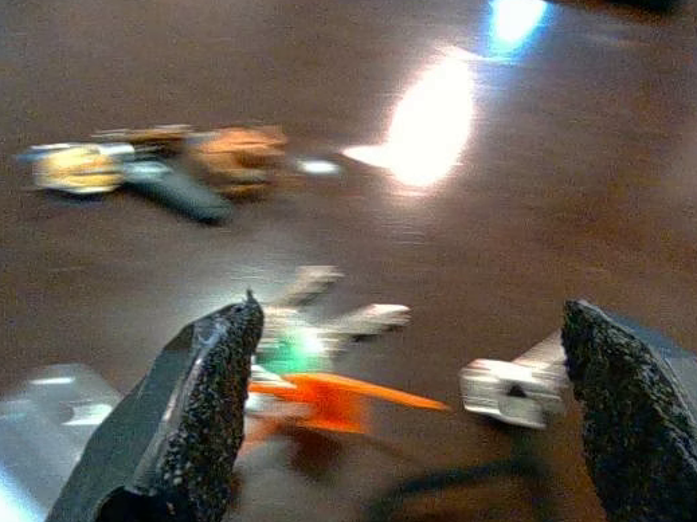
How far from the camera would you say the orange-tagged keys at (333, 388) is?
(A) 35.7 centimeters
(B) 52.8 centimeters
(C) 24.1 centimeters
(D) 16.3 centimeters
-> (D)
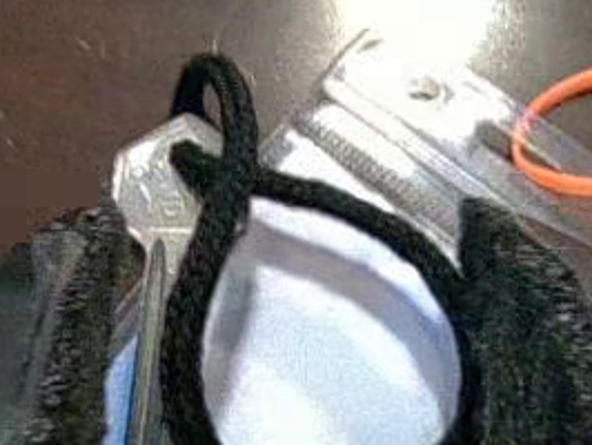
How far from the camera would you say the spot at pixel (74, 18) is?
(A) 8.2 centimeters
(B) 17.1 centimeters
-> (B)
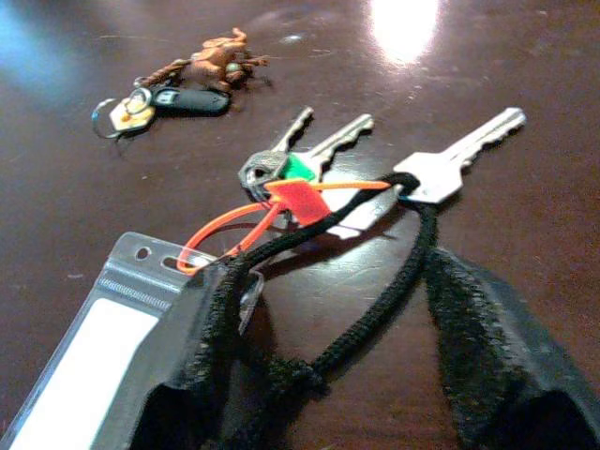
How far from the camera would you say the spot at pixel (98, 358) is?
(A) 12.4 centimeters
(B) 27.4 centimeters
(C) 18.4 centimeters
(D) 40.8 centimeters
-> (A)
